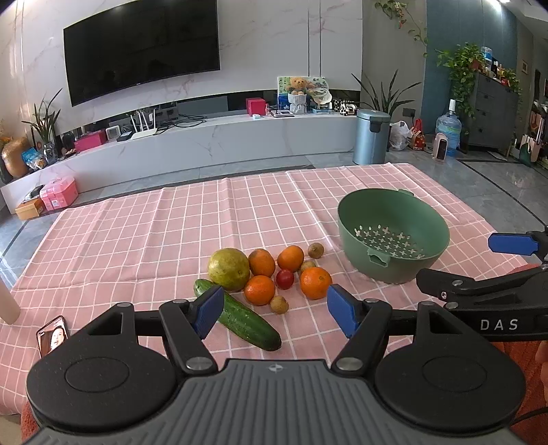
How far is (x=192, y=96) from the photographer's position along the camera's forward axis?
1.672 meters

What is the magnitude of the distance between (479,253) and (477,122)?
2.589 metres

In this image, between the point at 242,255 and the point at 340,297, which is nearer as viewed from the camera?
the point at 340,297

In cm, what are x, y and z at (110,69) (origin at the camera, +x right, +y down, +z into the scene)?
(-119.1, -114.8, 128.5)

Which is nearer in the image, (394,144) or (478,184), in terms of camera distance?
(478,184)

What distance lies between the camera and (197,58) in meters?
1.430

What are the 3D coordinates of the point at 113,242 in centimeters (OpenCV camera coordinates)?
(-34.6, 3.0, 46.7)

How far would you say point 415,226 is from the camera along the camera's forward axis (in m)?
0.428

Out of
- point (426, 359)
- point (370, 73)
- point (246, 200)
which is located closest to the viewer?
point (426, 359)

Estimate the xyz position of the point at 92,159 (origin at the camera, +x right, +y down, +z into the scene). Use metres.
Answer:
(-1.362, -0.513, 1.493)

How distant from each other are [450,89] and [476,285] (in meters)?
2.952

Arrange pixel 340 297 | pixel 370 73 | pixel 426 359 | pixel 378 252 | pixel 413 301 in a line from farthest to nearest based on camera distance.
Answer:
1. pixel 370 73
2. pixel 413 301
3. pixel 378 252
4. pixel 340 297
5. pixel 426 359

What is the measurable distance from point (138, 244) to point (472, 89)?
2.987 metres

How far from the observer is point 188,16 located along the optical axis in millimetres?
1216

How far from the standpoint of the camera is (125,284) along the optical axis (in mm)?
372

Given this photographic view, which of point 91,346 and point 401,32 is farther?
point 401,32

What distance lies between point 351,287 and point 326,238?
0.121 meters

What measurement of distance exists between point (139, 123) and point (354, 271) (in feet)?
6.280

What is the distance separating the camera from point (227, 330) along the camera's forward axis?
1.035 ft

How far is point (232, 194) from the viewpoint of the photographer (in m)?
0.605

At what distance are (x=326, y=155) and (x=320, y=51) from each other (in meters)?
0.866

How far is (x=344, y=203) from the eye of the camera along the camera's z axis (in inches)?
16.31

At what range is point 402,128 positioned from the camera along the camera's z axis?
1915 mm
